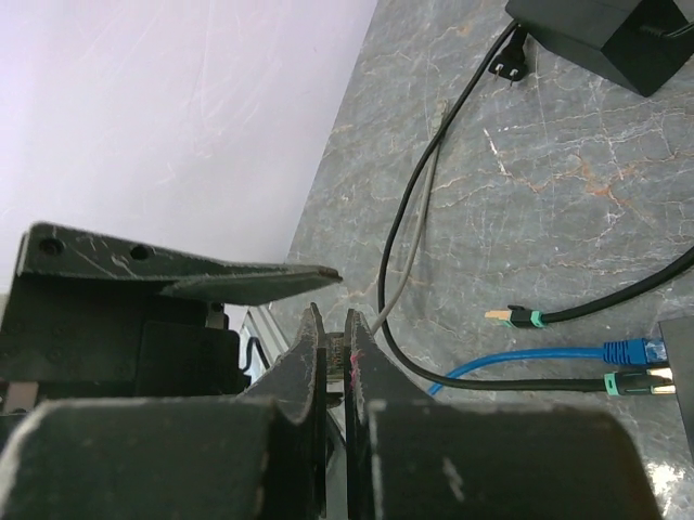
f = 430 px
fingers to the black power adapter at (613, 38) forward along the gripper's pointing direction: 15.4 cm
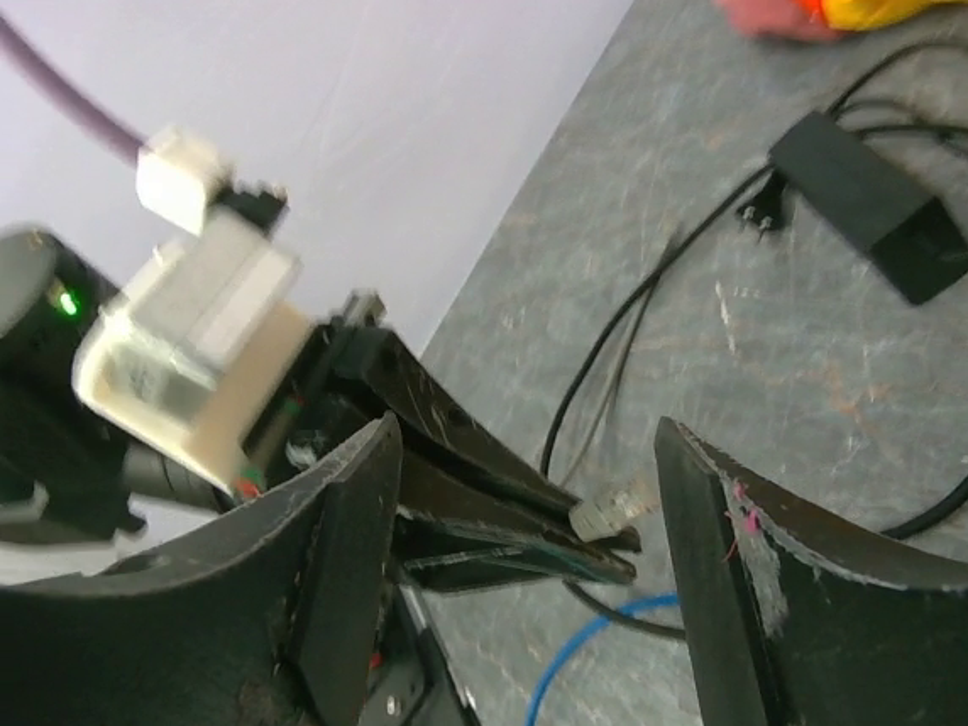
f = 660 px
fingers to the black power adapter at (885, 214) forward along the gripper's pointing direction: 15.5 cm
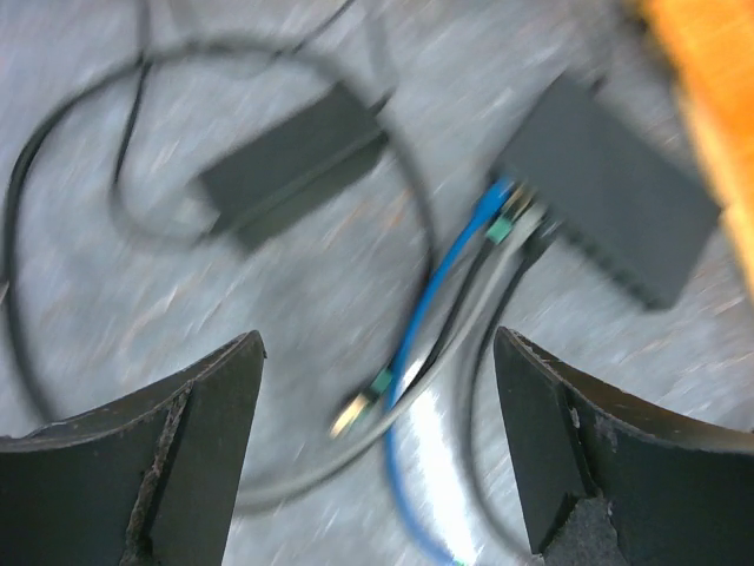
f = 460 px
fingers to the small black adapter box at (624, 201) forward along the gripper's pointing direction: 16.5 cm
